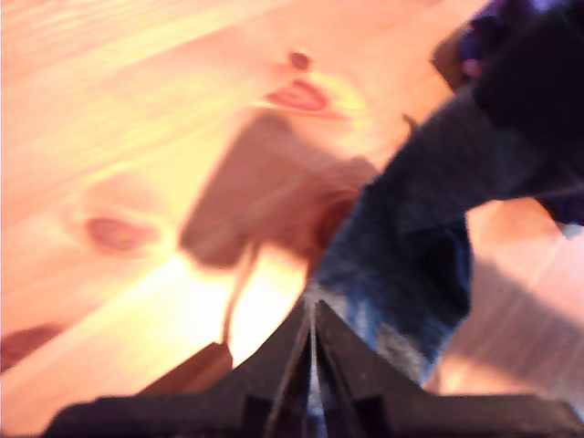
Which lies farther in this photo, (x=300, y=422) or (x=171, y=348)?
(x=171, y=348)

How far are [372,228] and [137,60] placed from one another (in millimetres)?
147

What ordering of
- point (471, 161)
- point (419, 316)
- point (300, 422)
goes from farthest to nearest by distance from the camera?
point (419, 316) → point (471, 161) → point (300, 422)

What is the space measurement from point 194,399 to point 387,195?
16.0 centimetres

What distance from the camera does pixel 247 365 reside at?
91 millimetres

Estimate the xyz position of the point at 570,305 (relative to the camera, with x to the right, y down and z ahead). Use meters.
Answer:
(0.174, 0.051, 0.269)

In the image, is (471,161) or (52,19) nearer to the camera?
(471,161)

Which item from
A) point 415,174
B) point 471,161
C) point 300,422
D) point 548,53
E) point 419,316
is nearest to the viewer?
point 300,422

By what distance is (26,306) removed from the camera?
0.518 ft

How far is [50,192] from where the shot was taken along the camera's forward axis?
174 millimetres

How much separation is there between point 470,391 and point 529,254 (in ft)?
0.344

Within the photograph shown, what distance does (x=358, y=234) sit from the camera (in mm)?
213

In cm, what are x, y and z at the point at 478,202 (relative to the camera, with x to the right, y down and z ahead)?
(7.1, -1.0, 16.8)

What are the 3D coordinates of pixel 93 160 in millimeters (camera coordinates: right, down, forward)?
(-93, -30, 186)

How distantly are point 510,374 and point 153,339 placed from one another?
0.192m

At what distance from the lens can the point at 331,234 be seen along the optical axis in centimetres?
22.0

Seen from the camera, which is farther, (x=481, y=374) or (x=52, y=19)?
(x=481, y=374)

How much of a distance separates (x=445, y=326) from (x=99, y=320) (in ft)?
0.532

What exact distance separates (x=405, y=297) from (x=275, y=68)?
0.492 feet

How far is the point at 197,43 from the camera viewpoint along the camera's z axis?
22.8 centimetres

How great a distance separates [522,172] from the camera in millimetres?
151

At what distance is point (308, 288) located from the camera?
0.667 ft

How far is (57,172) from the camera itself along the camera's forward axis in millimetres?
178
